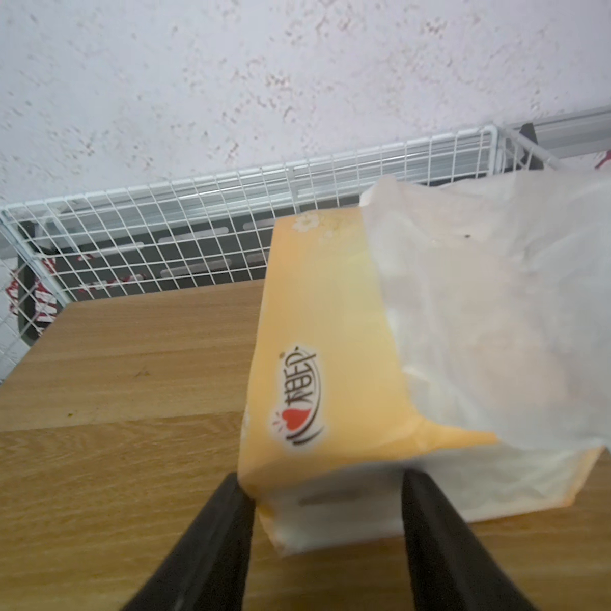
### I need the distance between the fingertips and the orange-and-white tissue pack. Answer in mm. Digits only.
66

